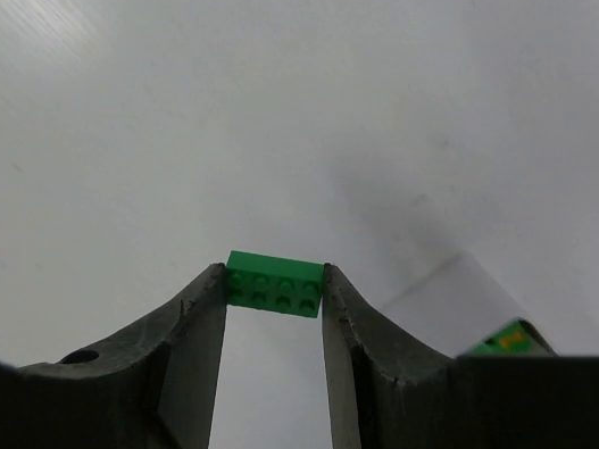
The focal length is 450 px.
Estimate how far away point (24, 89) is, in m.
0.237
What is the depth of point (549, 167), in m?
0.281
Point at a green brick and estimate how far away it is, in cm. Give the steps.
Position in the image: (272, 283)
Edges: (269, 310), (277, 258)
Apparent size = √((277 - 269)² + (310 - 258)²) = 53 px
True size ≈ 1.7 cm
Depth = focal length × true size / apparent size = 450 × 1.7 / 53 = 14.4 cm
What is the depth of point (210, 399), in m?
0.118
